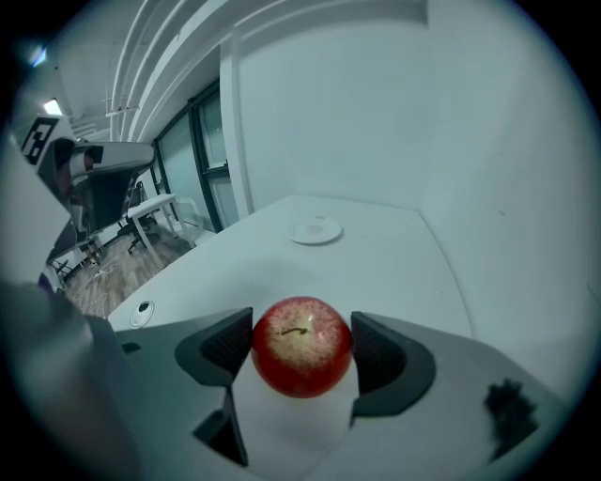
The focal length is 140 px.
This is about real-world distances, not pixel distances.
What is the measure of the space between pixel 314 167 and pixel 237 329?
0.667 meters

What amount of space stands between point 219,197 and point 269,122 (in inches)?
51.12

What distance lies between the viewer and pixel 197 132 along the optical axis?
109.9 centimetres

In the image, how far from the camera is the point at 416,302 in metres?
0.180

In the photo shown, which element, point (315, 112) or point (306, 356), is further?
point (315, 112)

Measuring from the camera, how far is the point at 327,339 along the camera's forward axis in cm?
7.4

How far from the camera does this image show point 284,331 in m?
0.076

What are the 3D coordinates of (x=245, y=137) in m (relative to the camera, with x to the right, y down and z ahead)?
(-0.323, -0.588, 0.671)

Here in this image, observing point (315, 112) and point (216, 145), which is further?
point (216, 145)

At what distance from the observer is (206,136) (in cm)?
115.0

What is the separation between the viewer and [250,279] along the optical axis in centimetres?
24.6

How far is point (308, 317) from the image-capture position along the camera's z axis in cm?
8.3

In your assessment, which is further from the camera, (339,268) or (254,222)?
(254,222)

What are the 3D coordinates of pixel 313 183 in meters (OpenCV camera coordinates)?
(0.052, -0.273, 0.647)

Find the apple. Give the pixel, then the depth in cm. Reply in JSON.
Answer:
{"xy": [303, 345], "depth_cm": 7.1}

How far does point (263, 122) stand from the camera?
583 mm

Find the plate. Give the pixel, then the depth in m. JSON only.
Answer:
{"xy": [315, 231], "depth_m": 0.368}

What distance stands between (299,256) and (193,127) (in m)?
1.868

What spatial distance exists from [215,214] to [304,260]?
1.840 meters
